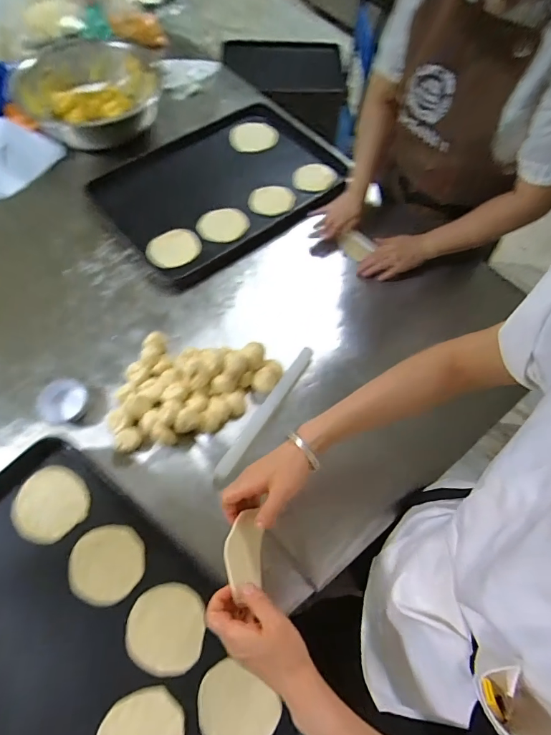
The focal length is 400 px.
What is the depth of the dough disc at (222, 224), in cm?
99.5
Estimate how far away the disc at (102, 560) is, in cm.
62.9
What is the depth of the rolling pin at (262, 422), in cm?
77.4
